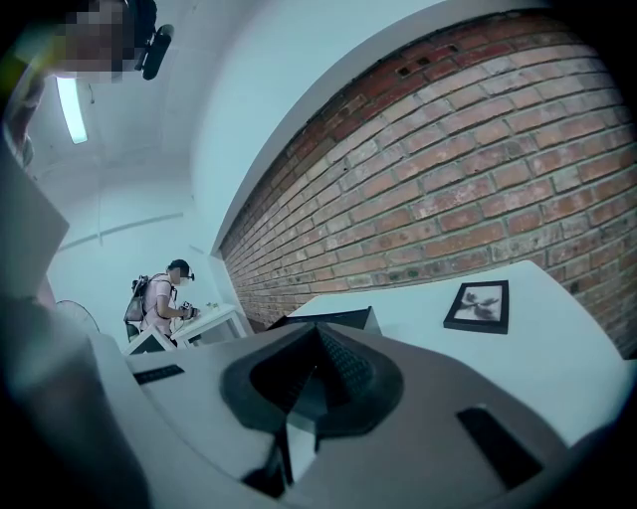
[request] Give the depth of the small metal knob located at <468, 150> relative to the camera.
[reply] This image doesn't seem to have a small metal knob in it.
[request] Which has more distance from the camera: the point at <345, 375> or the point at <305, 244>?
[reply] The point at <305, 244> is farther.
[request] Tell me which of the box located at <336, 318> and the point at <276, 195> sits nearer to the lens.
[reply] That would be the box located at <336, 318>.
